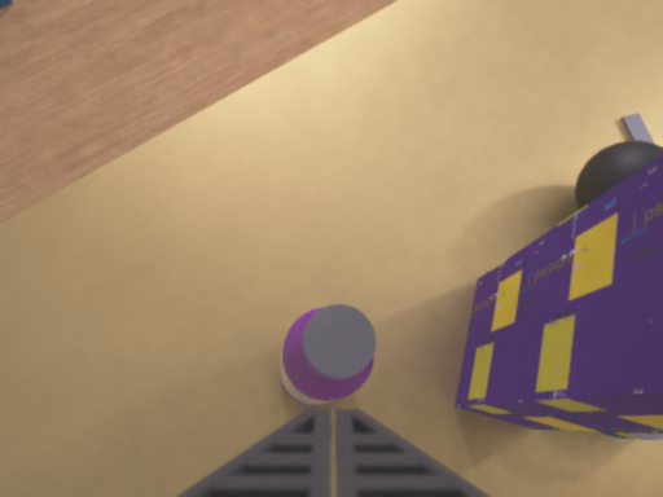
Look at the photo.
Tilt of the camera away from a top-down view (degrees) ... 20
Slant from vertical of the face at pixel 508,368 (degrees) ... 0
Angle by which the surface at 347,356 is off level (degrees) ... 0
